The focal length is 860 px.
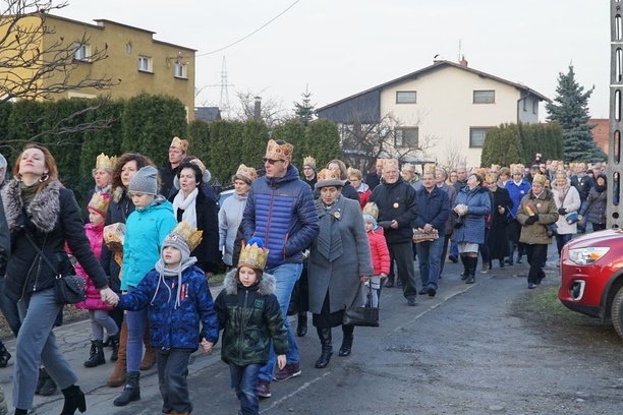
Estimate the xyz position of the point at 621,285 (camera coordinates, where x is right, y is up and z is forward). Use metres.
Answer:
(3.69, -0.93, 10.33)

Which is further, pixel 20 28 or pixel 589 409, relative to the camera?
pixel 20 28

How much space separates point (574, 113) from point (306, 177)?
51.8m

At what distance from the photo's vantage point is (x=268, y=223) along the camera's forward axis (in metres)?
7.97

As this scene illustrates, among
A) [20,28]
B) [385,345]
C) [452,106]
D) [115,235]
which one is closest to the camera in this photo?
[115,235]

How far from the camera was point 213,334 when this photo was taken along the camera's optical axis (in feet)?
20.9

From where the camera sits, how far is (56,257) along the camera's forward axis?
20.6 feet

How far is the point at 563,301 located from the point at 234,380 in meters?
5.59

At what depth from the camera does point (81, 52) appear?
32.3 metres

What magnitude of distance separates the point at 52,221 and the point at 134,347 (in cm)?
159

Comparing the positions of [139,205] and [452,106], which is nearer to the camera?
[139,205]

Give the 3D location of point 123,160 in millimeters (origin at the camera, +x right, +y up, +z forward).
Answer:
(-1806, 455, 8201)

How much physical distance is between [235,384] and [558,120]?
186 feet

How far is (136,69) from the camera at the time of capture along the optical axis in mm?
36493

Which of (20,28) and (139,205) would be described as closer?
(139,205)

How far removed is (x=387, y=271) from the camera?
10.8m

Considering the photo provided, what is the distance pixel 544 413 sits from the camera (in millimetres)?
7222

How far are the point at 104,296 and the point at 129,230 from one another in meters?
1.29

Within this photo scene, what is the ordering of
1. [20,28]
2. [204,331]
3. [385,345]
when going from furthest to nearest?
[20,28]
[385,345]
[204,331]

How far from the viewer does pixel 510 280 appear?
53.0 feet

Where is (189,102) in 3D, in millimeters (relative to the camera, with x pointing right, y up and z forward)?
(-5907, 5116, 41539)

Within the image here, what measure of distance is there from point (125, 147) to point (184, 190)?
12.2 metres

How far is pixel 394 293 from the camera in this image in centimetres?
1424
